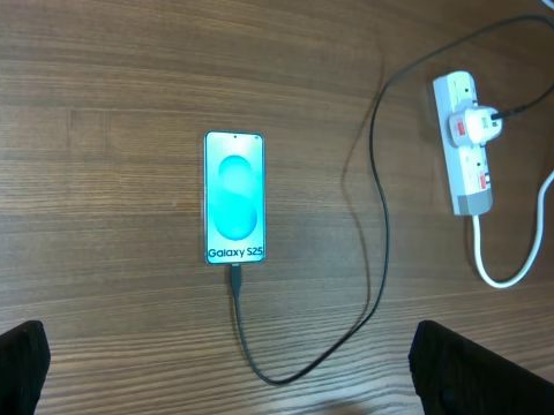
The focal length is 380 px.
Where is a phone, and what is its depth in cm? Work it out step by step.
Location: (233, 149)
Edges: (234, 133), (234, 263)
Size in pixels = 263 - 133 = 130 px
Actual size ≈ 14.5 cm
Distance = focal length × actual size / size in pixels = 380 × 14.5 / 130 = 42.4 cm
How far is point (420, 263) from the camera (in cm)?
52.4
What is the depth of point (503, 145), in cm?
59.6
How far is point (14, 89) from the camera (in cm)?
35.1
